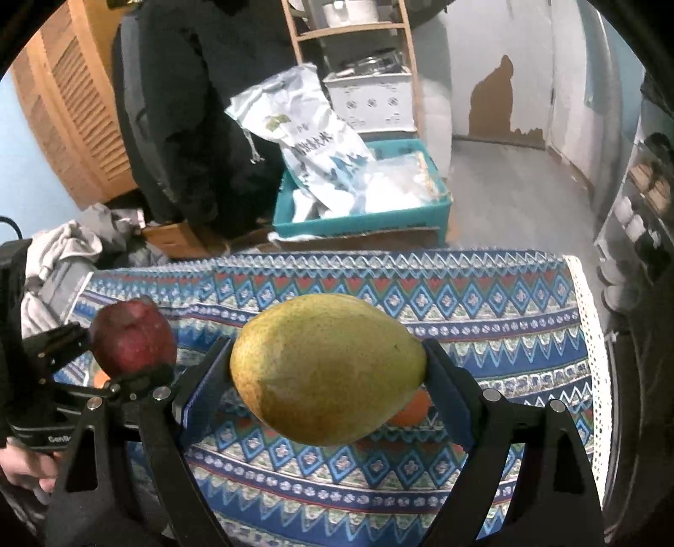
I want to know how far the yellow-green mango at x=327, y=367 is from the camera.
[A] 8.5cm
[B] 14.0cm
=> [A]
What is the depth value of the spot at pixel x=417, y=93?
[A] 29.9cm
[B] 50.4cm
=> [B]
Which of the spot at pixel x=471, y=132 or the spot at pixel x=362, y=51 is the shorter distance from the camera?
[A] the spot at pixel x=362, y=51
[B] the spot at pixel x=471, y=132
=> [A]
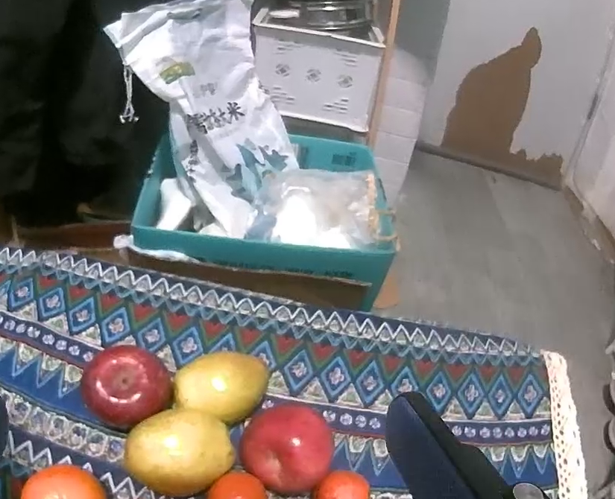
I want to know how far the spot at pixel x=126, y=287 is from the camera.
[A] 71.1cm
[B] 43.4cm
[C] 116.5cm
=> [B]
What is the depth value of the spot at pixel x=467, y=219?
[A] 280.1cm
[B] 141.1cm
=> [B]
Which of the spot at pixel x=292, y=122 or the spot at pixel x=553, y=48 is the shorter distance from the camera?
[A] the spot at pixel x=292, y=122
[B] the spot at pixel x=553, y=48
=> [A]
